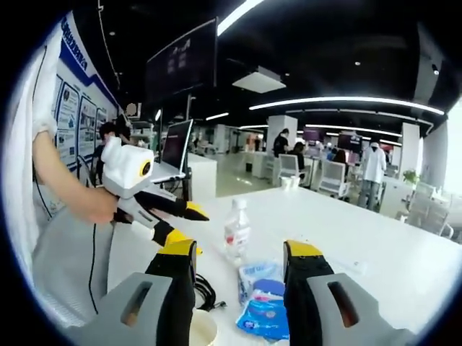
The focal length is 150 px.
Quick check: is the bottle at [238, 225] too wide for fingers that open to 3 cm? (Y/N)
=> Y
Pick the bottle at [238, 225] as your reference: is the laptop at [166, 171] to the left or to the right in the frame?
=> left
To get to the laptop at [166, 171], what vertical direction in the photo does the bottle at [238, 225] need to move in?
=> up
Relative to where the laptop at [166, 171] is, is the bottle at [238, 225] farther from the lens or closer to it?
=> closer
